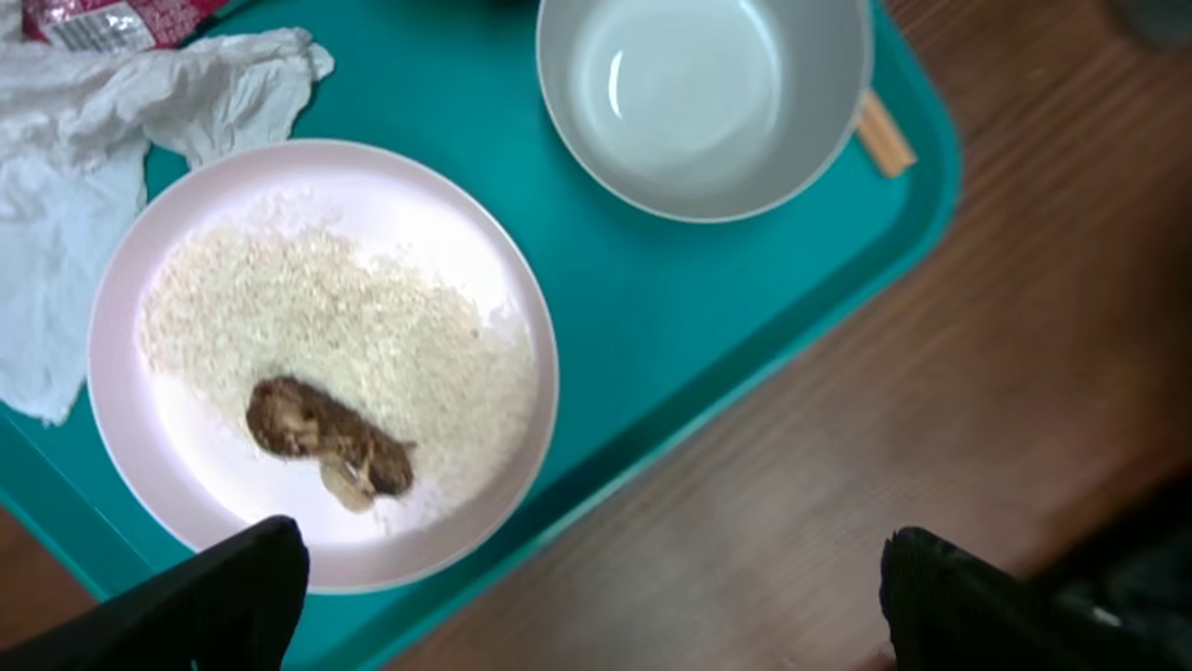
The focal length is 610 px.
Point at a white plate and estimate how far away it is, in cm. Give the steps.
Pixel: (205, 487)
Edges: (101, 287), (548, 438)
Apparent size = √((548 − 101)² + (438 − 287)²) = 472 px
Real size ≈ 19.3 cm
Depth = focal length × real size ÷ apparent size = 610 × 19.3 ÷ 472 = 24.9 cm
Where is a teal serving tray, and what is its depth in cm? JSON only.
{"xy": [690, 304], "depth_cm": 27.1}
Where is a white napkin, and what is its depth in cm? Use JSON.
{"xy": [209, 99], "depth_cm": 23.0}
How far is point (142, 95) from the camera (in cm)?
21.3
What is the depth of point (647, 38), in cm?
25.3
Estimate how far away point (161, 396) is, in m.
0.253
